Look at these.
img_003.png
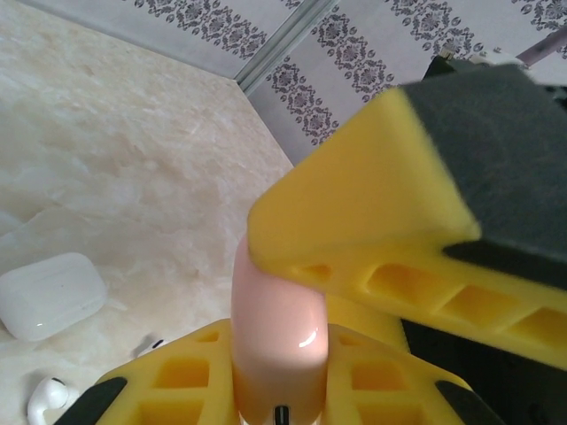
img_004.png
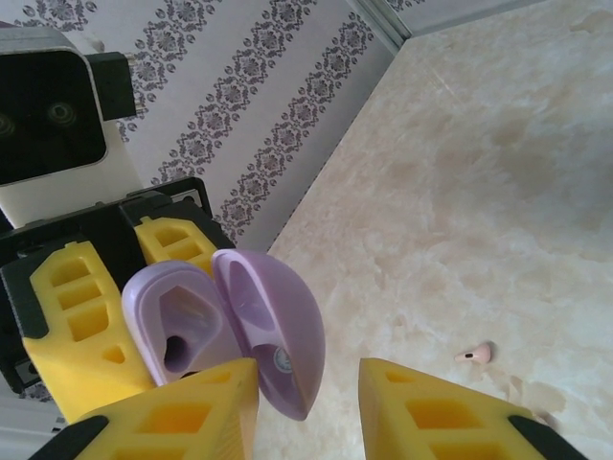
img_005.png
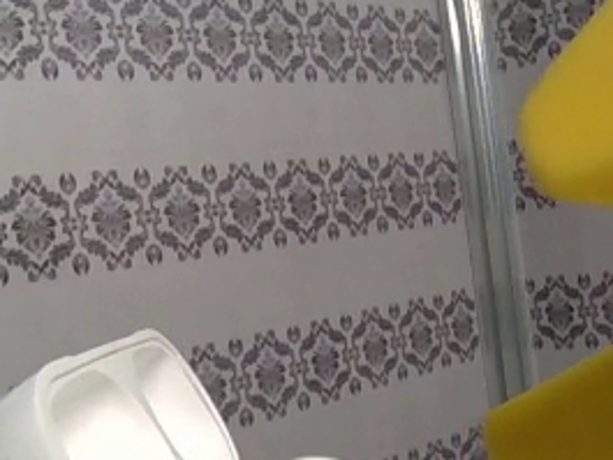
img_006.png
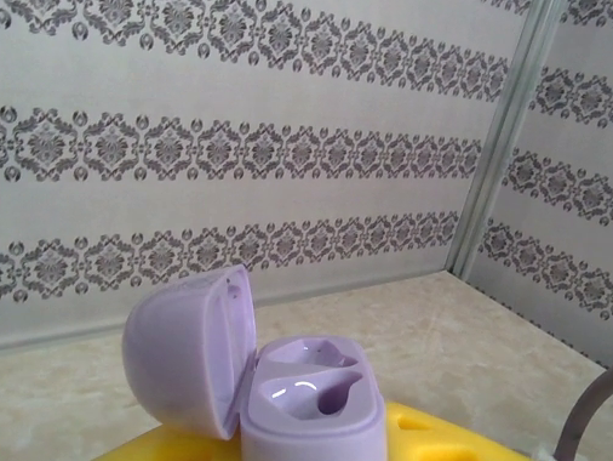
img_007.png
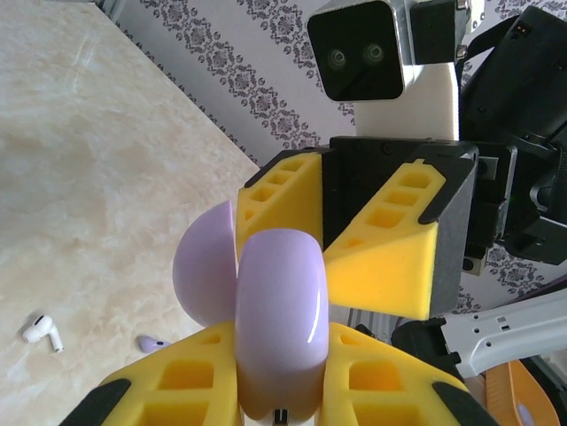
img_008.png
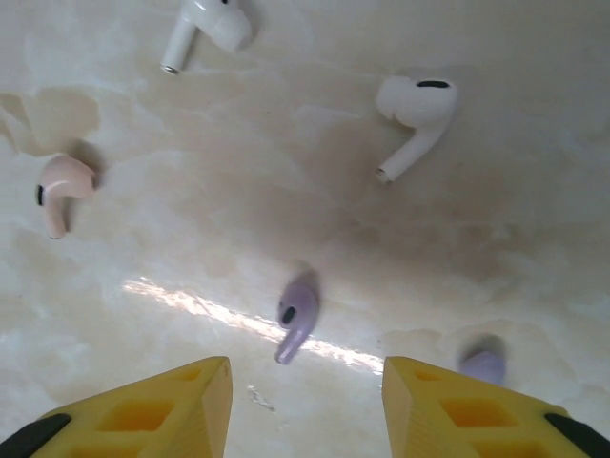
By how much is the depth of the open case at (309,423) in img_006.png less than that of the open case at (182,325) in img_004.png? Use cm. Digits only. 3.2
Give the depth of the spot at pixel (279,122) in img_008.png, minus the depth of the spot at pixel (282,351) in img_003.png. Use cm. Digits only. 6.0
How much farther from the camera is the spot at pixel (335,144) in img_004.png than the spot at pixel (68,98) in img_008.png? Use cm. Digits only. 66.8
